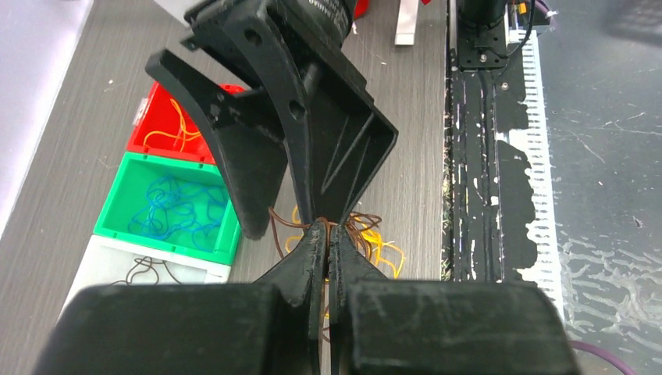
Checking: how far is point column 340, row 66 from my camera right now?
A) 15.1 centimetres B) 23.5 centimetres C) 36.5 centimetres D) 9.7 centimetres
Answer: A) 15.1 centimetres
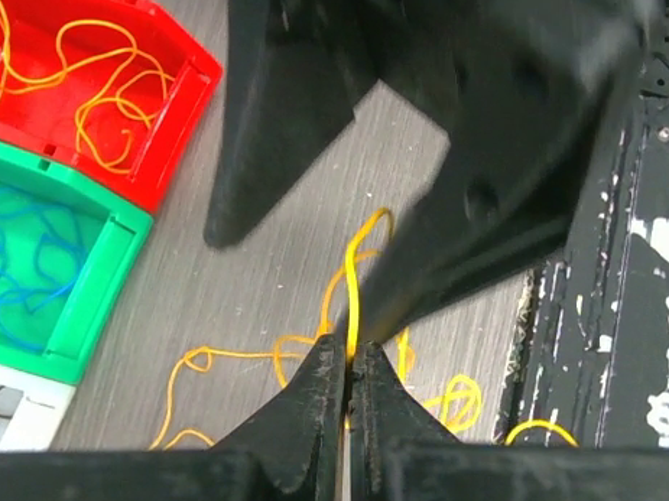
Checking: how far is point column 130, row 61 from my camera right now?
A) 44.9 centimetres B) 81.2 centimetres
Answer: A) 44.9 centimetres
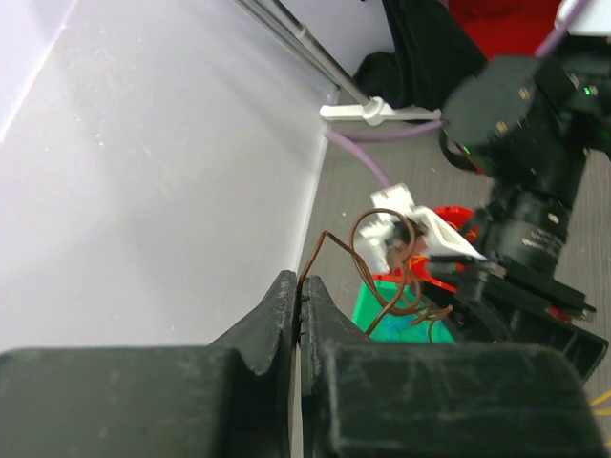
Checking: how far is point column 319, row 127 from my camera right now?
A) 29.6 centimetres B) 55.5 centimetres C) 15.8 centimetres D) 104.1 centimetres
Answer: D) 104.1 centimetres
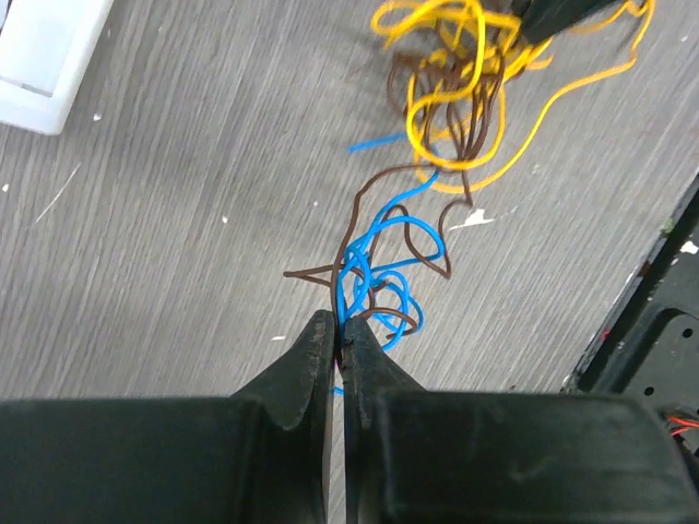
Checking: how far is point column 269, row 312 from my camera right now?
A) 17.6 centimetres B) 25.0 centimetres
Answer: B) 25.0 centimetres
